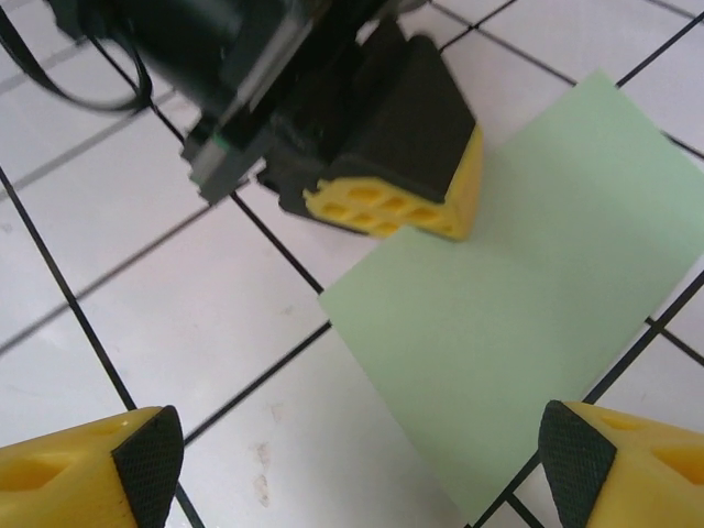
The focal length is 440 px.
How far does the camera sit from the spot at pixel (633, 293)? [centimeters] 19.6 cm.
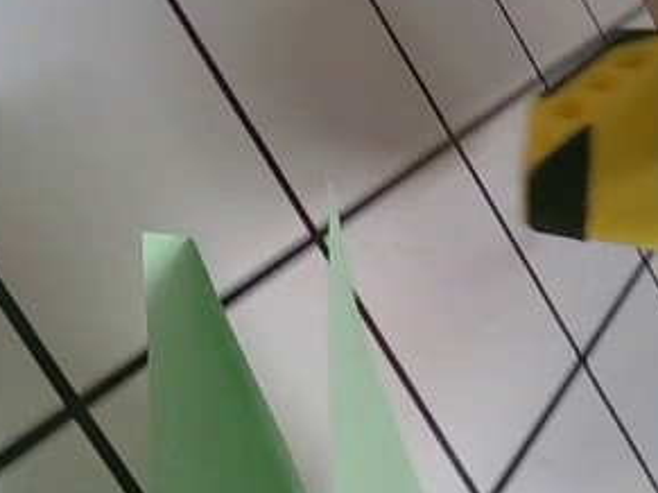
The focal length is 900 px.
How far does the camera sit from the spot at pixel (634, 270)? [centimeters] 41.7 cm.
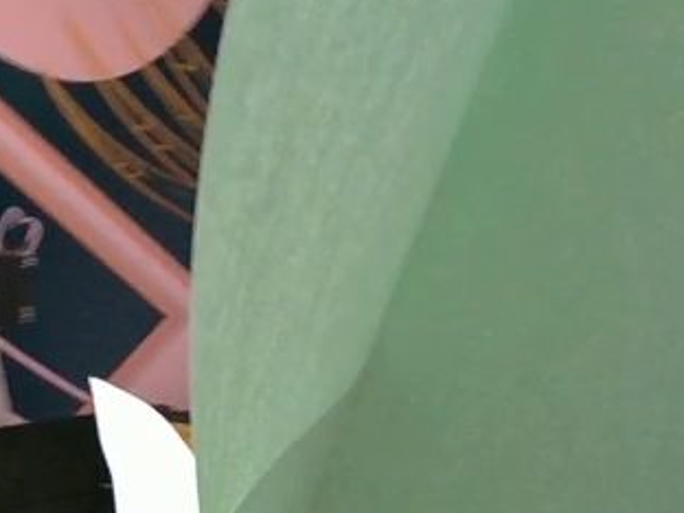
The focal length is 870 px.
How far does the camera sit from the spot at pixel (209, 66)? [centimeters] 76.3 cm.
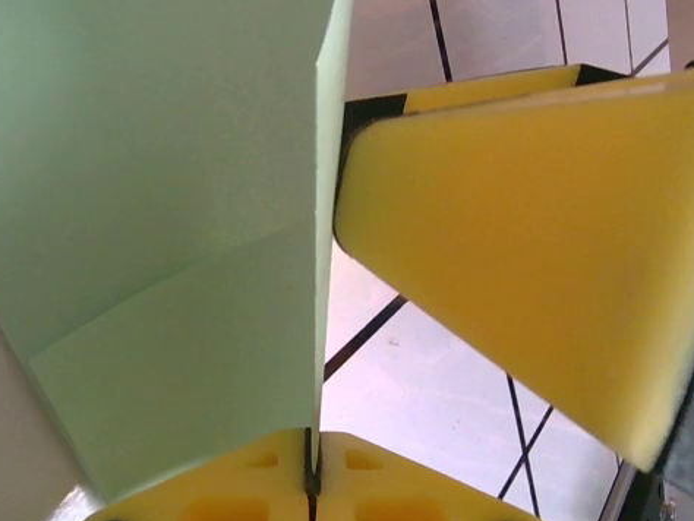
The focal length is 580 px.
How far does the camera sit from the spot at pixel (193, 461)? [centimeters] 10.9 cm.
